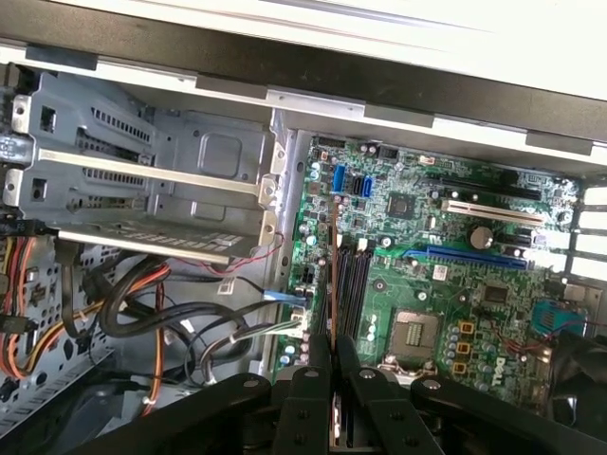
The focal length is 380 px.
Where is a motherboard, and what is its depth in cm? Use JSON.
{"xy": [448, 256], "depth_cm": 32.6}
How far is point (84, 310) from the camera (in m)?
0.258
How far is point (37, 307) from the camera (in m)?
0.229
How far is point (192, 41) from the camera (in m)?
0.159
